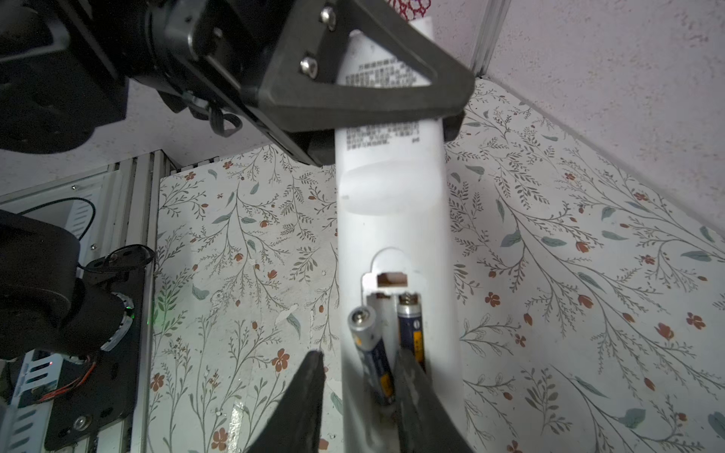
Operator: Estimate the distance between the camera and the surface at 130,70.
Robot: 143 millimeters
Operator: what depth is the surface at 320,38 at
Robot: 100 millimeters
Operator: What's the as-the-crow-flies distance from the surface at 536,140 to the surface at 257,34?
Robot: 511 millimeters
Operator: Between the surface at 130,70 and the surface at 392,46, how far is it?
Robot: 148 millimeters
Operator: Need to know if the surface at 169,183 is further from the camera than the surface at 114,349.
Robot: Yes
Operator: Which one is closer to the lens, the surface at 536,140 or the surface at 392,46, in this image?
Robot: The surface at 392,46
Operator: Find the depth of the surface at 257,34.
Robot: 98 millimeters
